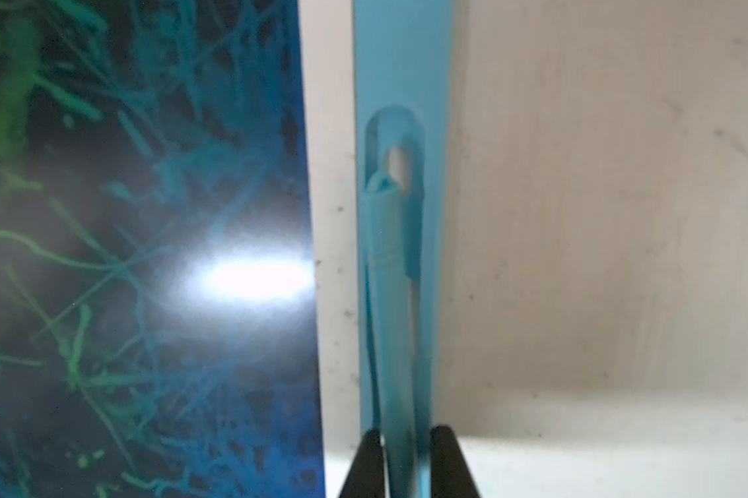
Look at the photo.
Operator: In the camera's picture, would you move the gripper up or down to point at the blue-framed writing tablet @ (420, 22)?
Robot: up
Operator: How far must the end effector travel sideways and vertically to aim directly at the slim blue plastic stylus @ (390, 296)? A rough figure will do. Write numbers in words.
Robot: left: zero centimetres, up: four centimetres
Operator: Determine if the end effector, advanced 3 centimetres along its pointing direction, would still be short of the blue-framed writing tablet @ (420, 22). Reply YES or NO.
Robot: NO
